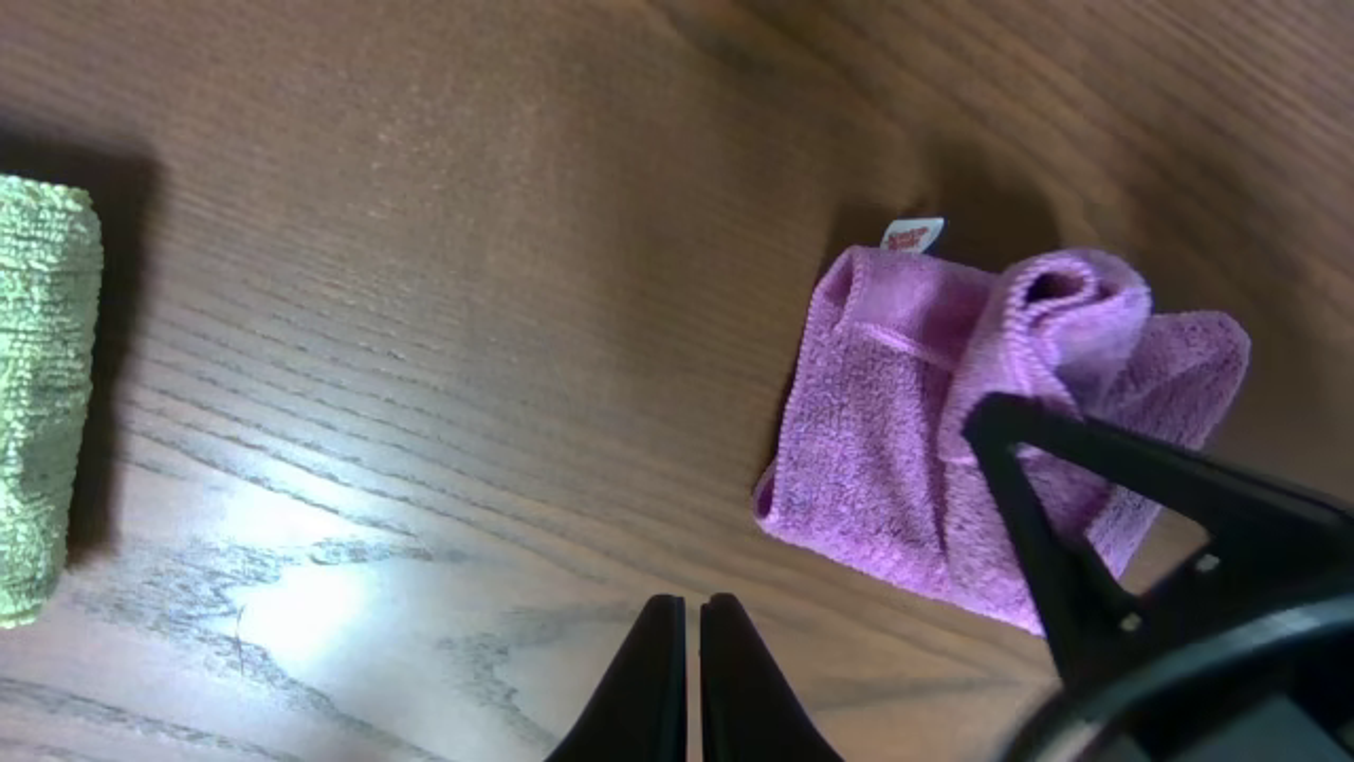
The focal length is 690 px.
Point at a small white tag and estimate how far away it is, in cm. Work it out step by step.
Position in the image: (910, 236)
Edge pixels: (885, 236), (938, 236)
Apparent size = 938 - 885 = 53 px
True size ~ 2.0 cm
Distance = focal length * true size / apparent size = 690 * 2.0 / 53 = 26.0 cm
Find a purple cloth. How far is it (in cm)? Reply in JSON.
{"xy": [934, 331], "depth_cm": 21.6}
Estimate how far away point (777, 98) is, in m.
0.234
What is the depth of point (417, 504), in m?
0.220
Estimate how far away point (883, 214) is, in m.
0.248
